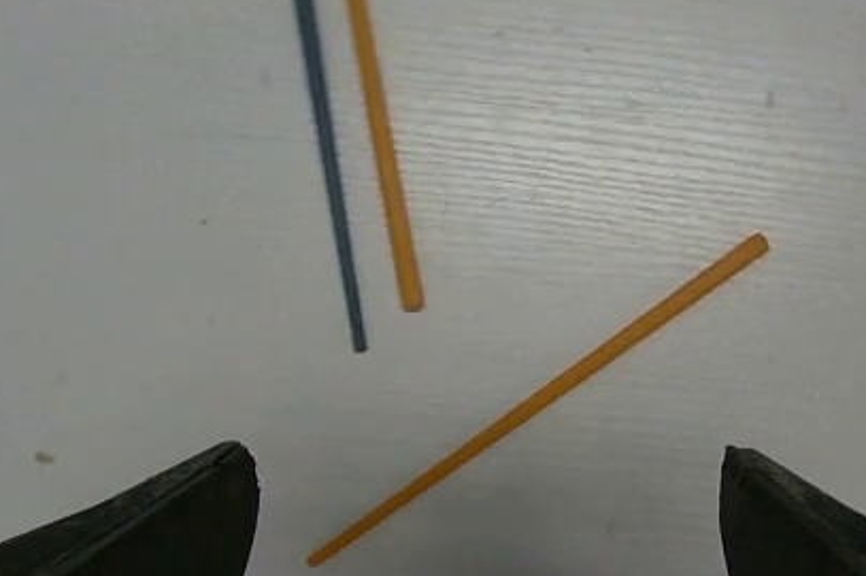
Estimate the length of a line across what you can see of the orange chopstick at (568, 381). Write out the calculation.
Actual size ≈ 18.8 cm
Endpoints: (313, 565), (765, 239)
Size in pixels = √((765 - 313)² + (565 - 239)²) = 557 px
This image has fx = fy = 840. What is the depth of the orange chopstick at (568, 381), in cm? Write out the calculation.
Depth = focal length × actual size / size in pixels = 840 × 18.8 / 557 = 28.4 cm
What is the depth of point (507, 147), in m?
0.274
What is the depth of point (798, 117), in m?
0.269
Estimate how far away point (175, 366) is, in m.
0.285
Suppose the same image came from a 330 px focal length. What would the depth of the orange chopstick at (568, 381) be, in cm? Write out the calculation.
Depth = focal length × actual size / size in pixels = 330 × 18.8 / 557 = 11.1 cm
